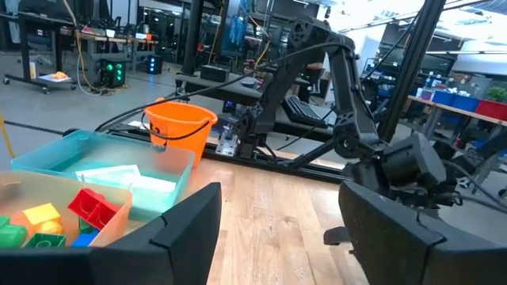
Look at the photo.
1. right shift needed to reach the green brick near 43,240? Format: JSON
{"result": false}
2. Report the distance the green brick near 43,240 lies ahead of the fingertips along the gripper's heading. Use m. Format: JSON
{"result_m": 0.145}
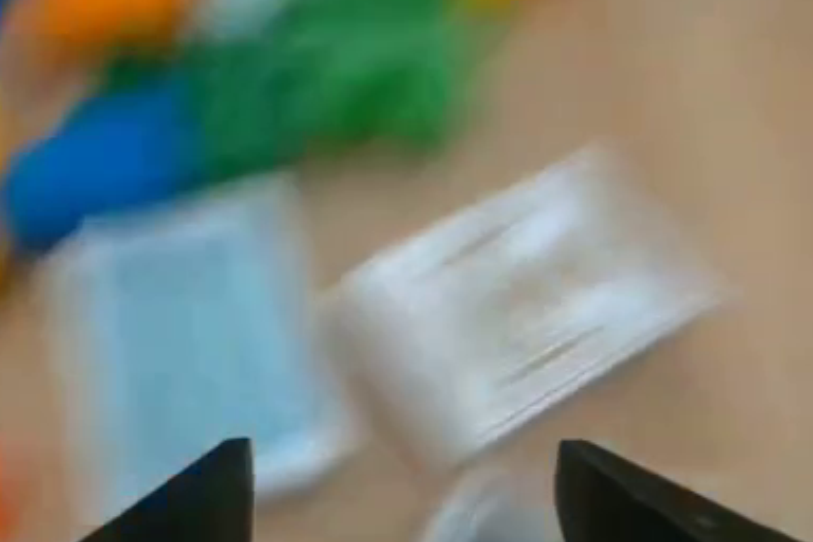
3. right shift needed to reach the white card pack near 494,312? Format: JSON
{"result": true}
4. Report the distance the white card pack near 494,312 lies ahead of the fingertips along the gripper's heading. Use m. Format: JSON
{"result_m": 0.115}
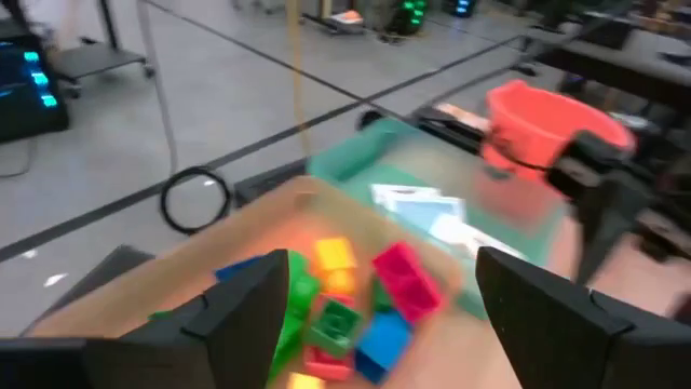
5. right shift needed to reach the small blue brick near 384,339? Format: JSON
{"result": true}
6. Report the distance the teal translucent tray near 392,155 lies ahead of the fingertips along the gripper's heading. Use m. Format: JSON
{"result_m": 0.418}
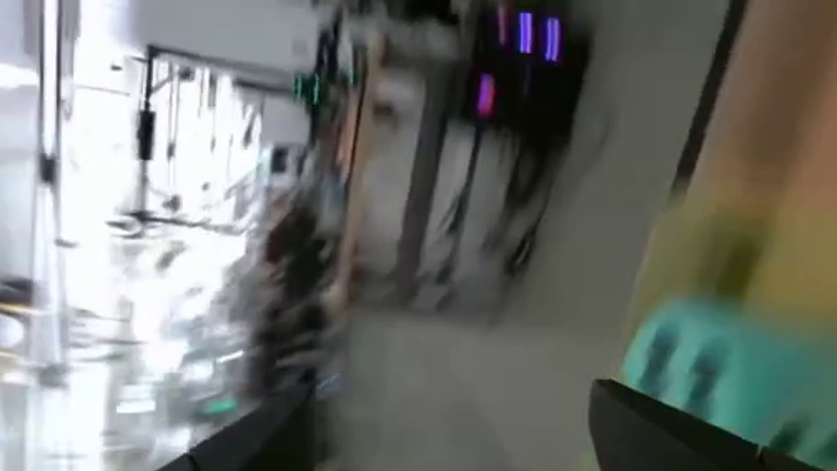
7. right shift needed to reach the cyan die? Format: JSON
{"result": true}
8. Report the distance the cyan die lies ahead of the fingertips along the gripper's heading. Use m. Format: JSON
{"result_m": 0.086}
